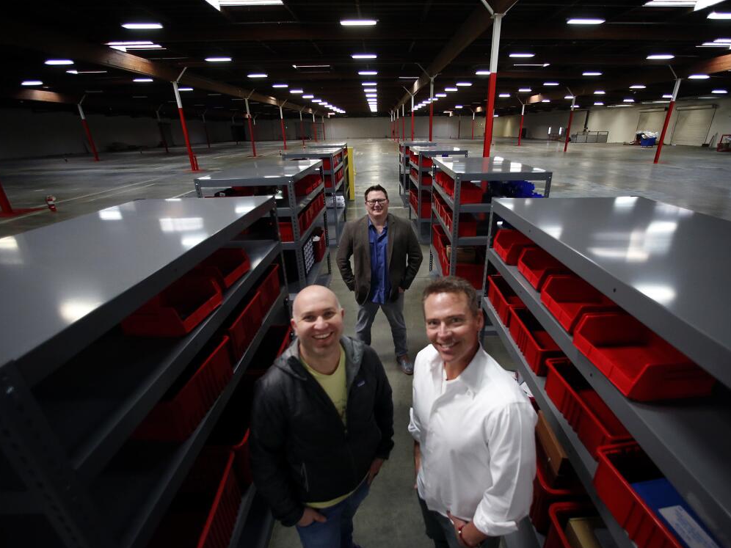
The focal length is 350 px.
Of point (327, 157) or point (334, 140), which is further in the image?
point (334, 140)

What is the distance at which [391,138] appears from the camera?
1952 inches

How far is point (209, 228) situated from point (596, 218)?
7.65ft

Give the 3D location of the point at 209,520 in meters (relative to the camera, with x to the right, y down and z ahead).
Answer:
(-0.72, 1.16, 1.68)

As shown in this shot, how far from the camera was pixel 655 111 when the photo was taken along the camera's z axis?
2953 centimetres

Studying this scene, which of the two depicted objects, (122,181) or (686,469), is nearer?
(686,469)

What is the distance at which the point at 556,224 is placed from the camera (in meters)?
2.04

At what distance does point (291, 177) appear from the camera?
4.09 metres

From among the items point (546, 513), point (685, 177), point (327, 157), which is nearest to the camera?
point (546, 513)

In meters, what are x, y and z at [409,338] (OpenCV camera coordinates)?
(0.58, 0.84, 4.50)

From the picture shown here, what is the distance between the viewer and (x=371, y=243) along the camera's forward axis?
361 centimetres

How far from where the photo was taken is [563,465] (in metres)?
1.96

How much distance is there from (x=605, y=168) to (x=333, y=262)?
51.3ft

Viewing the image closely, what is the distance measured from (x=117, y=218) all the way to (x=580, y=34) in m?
13.3

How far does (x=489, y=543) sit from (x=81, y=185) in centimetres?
1846

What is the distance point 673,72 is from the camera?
1576cm

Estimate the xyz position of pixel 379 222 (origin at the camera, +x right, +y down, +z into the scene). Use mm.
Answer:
(164, -517, 3587)

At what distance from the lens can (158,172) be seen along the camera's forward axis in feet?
59.5

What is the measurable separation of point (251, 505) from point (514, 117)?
55.9 m

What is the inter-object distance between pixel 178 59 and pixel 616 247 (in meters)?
17.4

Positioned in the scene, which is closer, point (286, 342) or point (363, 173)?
point (286, 342)

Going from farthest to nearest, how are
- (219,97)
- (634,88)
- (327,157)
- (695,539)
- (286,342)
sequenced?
1. (219,97)
2. (634,88)
3. (327,157)
4. (286,342)
5. (695,539)

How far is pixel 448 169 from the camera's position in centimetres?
460
